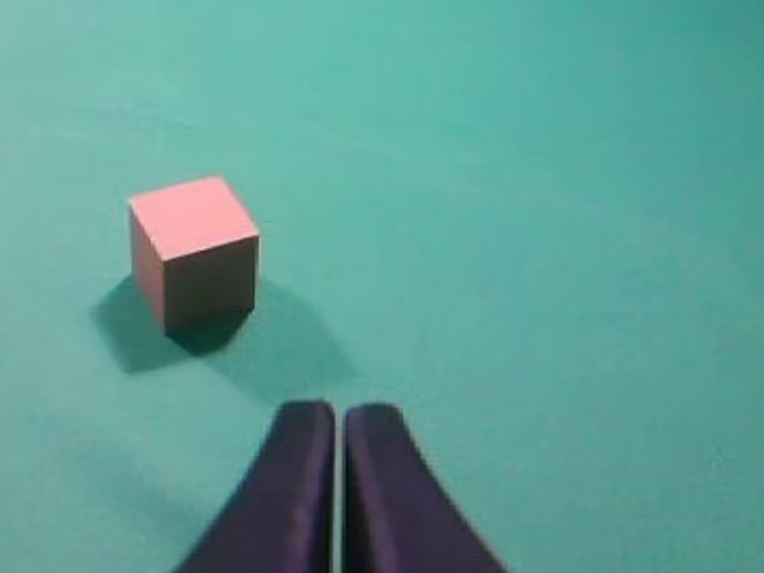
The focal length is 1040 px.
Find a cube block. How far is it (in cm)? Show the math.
Position in the image: (196, 236)
Endpoints: (179, 184), (211, 314)
Size in pixels = √((211 − 179)² + (314 − 184)²) = 134 px
Physical size ≈ 4.1 cm
Distance from the camera = focal length × physical size ÷ size in pixels = 1040 × 4.1 ÷ 134 = 31.8 cm
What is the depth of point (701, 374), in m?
0.321
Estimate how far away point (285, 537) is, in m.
0.086
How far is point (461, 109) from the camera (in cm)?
42.5
